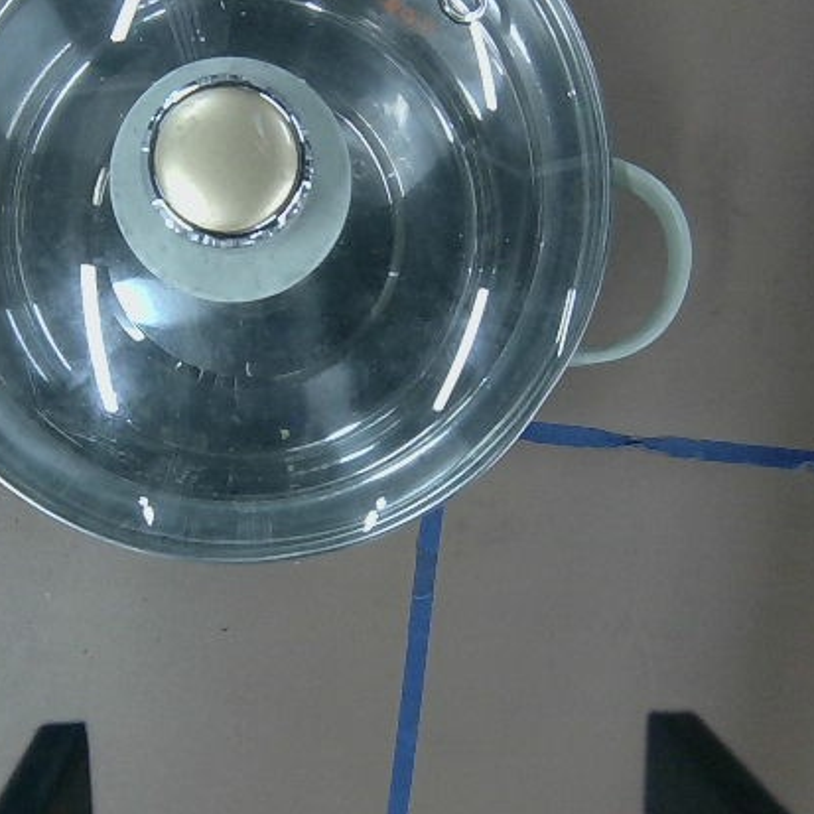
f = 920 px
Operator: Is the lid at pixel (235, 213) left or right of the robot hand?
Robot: left
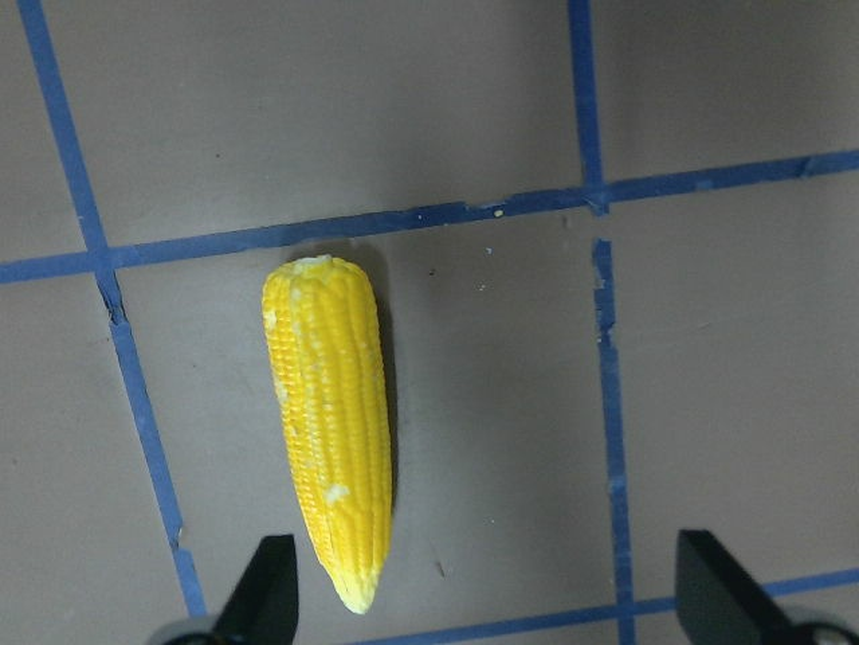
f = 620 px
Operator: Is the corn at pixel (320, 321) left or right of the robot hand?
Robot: left
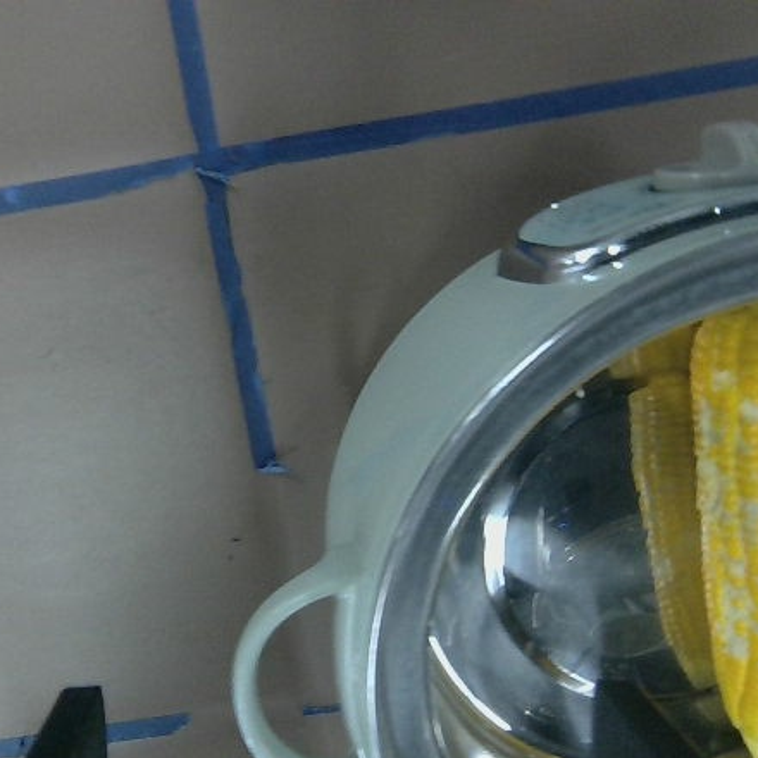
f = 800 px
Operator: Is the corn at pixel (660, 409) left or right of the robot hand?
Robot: right
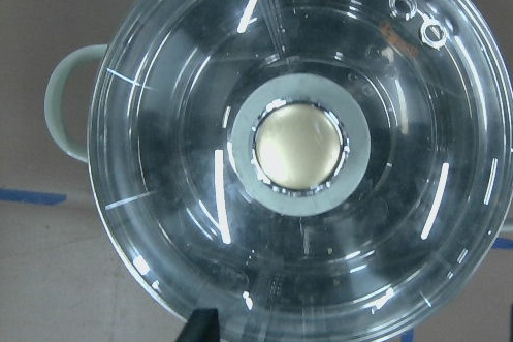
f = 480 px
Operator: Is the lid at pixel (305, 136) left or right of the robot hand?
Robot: left
